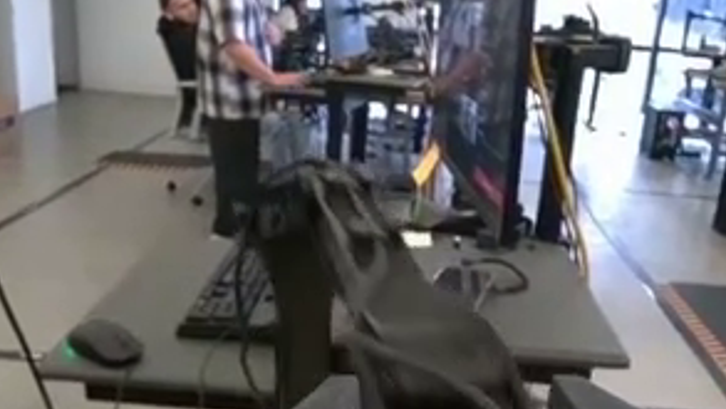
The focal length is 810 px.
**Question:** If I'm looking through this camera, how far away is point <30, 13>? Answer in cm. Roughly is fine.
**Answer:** about 661 cm

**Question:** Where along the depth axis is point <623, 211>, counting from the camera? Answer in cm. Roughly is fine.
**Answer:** about 567 cm

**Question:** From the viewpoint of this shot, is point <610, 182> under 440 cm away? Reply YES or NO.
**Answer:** NO

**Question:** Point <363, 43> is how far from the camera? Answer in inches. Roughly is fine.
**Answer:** about 169 in

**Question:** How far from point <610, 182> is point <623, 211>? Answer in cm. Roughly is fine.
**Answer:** about 84 cm

